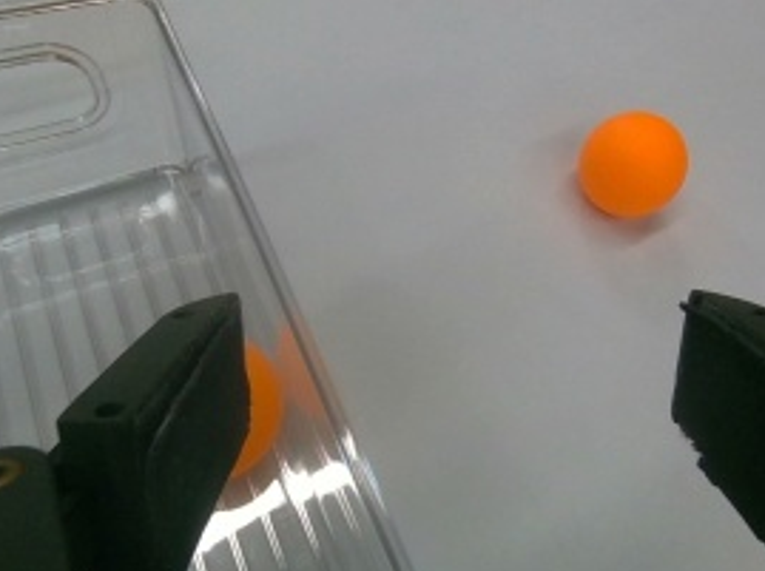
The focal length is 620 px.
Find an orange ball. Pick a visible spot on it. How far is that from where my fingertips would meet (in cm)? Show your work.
Where the fingertips would meet: at (453, 333), depth ≈ 11.4 cm
Orange ball: at (632, 163), depth ≈ 22.4 cm
Ahead = object depth - fingertip depth = 22.4 - 11.4 = 11.0 cm
Right of the fingertips ≈ 7.4 cm
Down from the fingertips ≈ -5.5 cm
Straight-line distance = √(ahead² + right² + down²) = √(11.0² + 7.4² + (-5.5)²) = 14.4 cm
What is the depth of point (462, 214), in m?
0.240
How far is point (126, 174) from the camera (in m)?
0.226
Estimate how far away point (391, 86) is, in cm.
26.7
